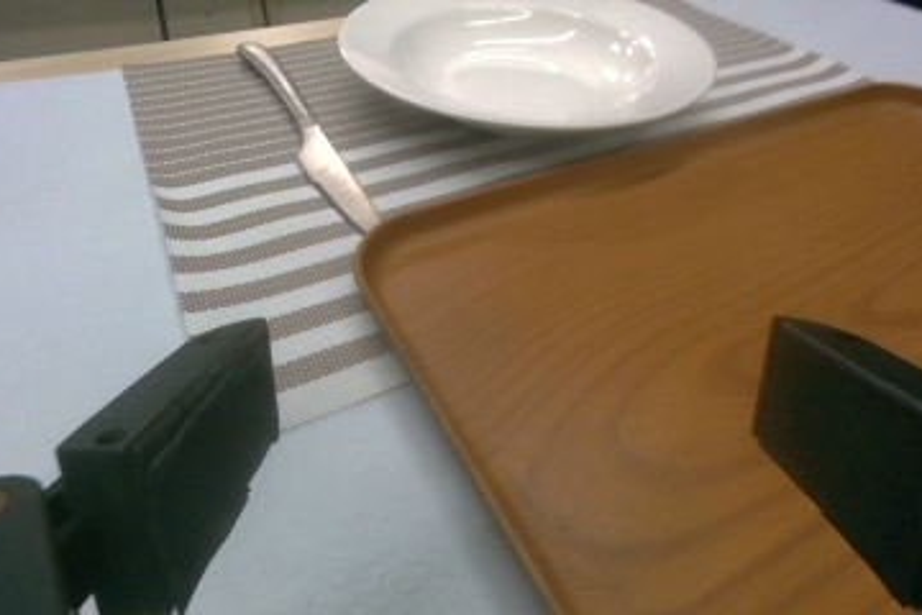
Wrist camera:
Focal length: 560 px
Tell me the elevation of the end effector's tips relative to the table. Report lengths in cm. 6.9 centimetres
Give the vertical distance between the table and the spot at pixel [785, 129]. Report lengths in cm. 1.6 centimetres
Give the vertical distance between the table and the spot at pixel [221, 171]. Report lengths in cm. 0.0 centimetres
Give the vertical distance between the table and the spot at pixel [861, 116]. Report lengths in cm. 1.6 centimetres
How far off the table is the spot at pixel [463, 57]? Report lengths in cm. 1.5 centimetres
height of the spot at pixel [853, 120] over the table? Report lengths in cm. 1.7 centimetres
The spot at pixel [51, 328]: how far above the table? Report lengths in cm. 0.0 centimetres
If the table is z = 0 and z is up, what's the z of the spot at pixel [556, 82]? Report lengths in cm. 1.5 centimetres
